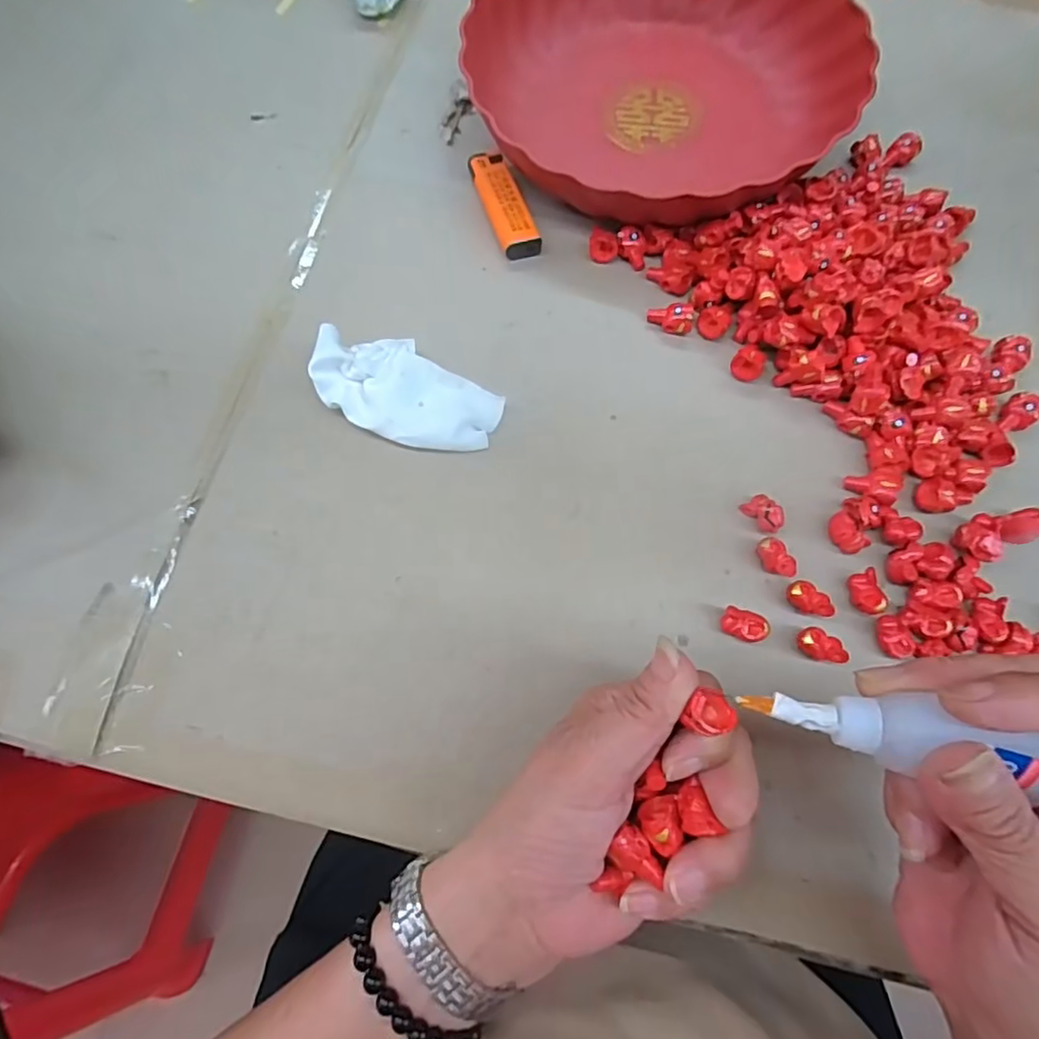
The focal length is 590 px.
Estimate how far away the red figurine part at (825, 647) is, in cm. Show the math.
Endpoints: (797, 634), (848, 662)
Physical span ≈ 2.7 cm
Span in pixels = √((848 − 797)² + (662 − 634)²) = 58 px
Distance = focal length × physical span ÷ span in pixels = 590 × 2.7 ÷ 58 = 27.5 cm
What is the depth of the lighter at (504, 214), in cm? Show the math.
Endpoints: (481, 154), (527, 258)
Physical span ≈ 7.1 cm
Span in pixels = √((527 − 481)² + (258 − 154)²) = 114 px
Distance = focal length × physical span ÷ span in pixels = 590 × 7.1 ÷ 114 = 36.7 cm
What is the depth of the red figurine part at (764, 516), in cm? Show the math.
Endpoints: (750, 498), (780, 529)
Physical span ≈ 2.2 cm
Span in pixels = √((780 − 750)² + (529 − 498)²) = 43 px
Distance = focal length × physical span ÷ span in pixels = 590 × 2.2 ÷ 43 = 30.2 cm
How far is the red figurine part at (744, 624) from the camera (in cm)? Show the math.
Endpoints: (720, 617), (769, 634)
Physical span ≈ 2.5 cm
Span in pixels = √((769 − 720)² + (634 − 617)²) = 52 px
Distance = focal length × physical span ÷ span in pixels = 590 × 2.5 ÷ 52 = 28.4 cm
